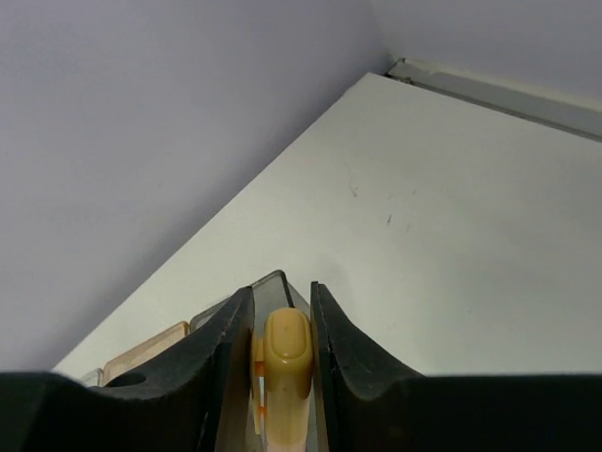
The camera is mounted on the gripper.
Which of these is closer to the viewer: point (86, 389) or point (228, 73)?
point (86, 389)

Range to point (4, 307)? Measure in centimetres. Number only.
43.6

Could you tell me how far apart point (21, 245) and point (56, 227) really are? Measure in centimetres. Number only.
3.7

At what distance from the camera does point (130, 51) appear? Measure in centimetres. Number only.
38.7

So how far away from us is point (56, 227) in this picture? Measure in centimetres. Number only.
42.4

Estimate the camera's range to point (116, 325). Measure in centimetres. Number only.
44.8

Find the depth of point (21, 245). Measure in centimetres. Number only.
41.6

